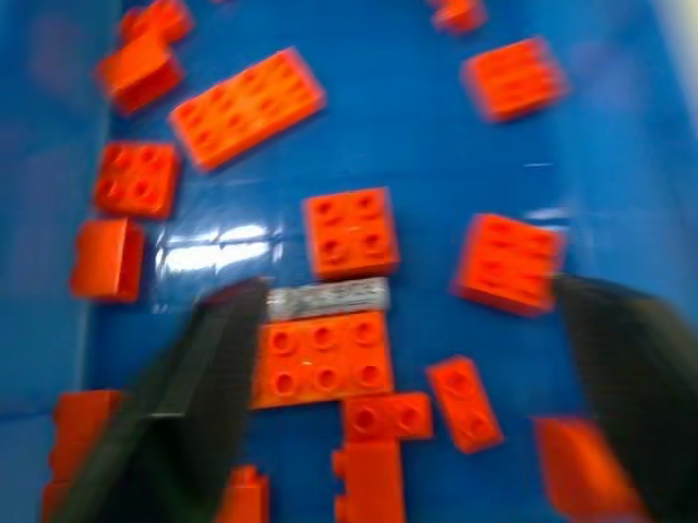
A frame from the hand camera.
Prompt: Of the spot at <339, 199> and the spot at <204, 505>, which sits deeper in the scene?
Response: the spot at <339, 199>

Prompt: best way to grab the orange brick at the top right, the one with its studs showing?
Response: Close the fingers on two opposite flat sides of the brick, then lift it straight up.

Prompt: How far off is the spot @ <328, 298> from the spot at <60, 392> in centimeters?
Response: 10.4 centimeters

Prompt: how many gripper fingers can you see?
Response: There are two dark gripper fingers in view.

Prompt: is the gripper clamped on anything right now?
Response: No, the fingers are open with nothing clamped between them.

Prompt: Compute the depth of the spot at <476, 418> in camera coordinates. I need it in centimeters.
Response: 15.1 centimeters

